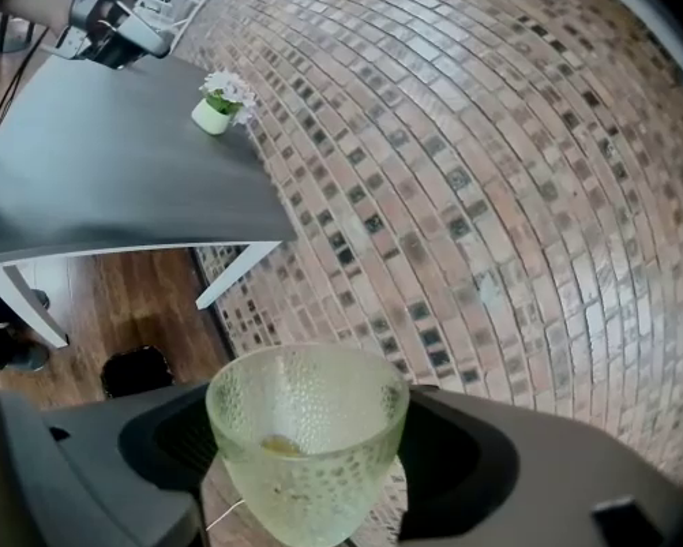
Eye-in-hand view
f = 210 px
### How much distance lies between the spot at pixel 300,302 and the spot at pixel 226,248, point to point? Report lengths in centimetres.
49.3 centimeters

### How much distance lies between the spot at pixel 458,383 and the spot at pixel 375,100, point to point? Report lengths in centimetres.
82.9 centimeters

### How much distance lies between the spot at pixel 201,311 and the spot at pixel 480,344, point to point? Report lengths in centimetres.
124.7 centimeters

### Could you figure out which of the spot at pixel 375,100 and the spot at pixel 226,248 is farther away?
the spot at pixel 226,248

